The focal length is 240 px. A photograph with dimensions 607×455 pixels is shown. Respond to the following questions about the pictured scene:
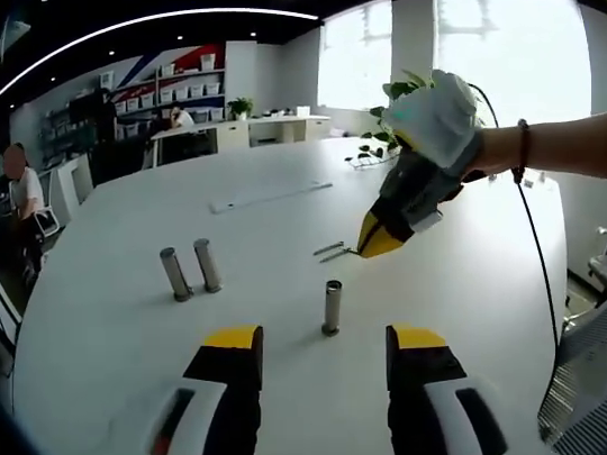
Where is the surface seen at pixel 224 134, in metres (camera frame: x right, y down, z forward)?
(-0.964, -1.110, 2.595)

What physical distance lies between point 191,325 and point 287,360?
4.36 inches

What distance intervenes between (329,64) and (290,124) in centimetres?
145.3

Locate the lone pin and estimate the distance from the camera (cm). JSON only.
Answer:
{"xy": [331, 306], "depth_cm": 19.8}

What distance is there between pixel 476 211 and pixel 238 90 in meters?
5.367

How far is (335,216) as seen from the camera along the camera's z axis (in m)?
0.439

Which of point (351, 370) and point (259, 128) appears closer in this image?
point (351, 370)

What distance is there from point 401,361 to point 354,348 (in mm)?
141

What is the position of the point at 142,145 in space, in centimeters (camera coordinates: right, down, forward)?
(-314.5, -154.8, 362.5)

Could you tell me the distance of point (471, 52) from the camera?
1.486m

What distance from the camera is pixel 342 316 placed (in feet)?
0.783

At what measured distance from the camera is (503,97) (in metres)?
1.413

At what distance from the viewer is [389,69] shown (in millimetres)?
2541

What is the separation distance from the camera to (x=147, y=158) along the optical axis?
10.867 feet

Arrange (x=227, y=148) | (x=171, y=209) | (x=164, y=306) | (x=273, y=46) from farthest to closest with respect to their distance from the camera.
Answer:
(x=273, y=46), (x=227, y=148), (x=171, y=209), (x=164, y=306)

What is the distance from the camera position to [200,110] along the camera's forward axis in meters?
4.216

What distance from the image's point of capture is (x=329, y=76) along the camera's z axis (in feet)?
11.751

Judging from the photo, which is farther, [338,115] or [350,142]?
[338,115]
